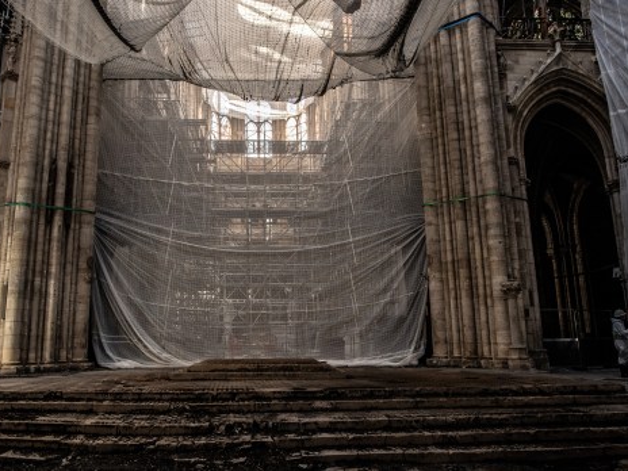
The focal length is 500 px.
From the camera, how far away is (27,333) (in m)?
10.8

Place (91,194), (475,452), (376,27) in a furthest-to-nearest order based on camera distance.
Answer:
(91,194) → (376,27) → (475,452)

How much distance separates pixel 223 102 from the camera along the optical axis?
14.8 meters

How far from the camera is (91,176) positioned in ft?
40.3

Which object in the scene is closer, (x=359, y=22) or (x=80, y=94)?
(x=359, y=22)

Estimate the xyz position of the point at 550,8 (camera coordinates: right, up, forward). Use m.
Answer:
(7.72, 7.45, 17.01)

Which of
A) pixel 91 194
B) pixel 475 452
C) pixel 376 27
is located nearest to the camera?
pixel 475 452

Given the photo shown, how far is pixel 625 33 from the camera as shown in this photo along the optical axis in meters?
12.1

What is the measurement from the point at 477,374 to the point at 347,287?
14.8 ft

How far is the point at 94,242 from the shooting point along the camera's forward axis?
12303mm

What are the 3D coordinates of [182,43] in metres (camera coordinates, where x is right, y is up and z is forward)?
(-2.49, 3.61, 9.19)

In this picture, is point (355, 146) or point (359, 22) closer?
point (359, 22)

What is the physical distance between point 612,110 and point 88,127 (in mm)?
12862

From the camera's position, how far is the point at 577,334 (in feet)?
59.3

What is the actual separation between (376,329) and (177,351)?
5124 mm

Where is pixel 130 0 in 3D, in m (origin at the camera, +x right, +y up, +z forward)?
(-2.60, 3.33, 6.86)

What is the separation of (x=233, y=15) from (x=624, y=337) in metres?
10.2

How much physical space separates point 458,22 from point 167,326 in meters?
11.2

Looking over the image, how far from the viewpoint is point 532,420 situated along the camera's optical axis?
489 centimetres

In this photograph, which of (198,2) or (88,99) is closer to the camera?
(198,2)

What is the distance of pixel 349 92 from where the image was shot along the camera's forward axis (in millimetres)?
14296

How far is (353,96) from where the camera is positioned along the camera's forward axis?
14416 mm

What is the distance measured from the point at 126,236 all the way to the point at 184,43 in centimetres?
551
